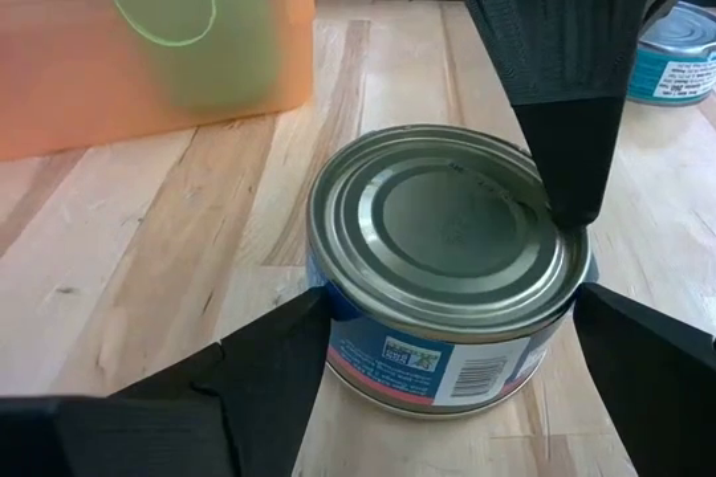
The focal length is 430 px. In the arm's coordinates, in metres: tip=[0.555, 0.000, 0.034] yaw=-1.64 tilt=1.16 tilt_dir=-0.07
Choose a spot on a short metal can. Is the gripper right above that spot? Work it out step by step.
Short metal can: at (438, 227)
Spot straight below the gripper: (464, 308)
Error right in the picture ≈ -0.006 m
Error up in the picture ≈ 0.019 m
Picture right, in the arm's axes = (cos(yaw), sin(yaw)) = (cos(-1.64), sin(-1.64)) = (-0.069, -0.998)
Picture up, in the arm's axes = (-sin(yaw), cos(yaw)) = (0.998, -0.069)
Move = error right · picture right + error up · picture up = -0.006 · (-0.069, -0.998) + 0.019 · (0.998, -0.069) = (0.019, 0.005) m
Goal = tip + move = (0.555, 0.000) + (0.019, 0.005) = (0.574, 0.005) m
Distance to move = √(0.019² + 0.005²) = 0.01965 m
Lined up (within 0.02 m)? 0.01965 < 0.02, so yes
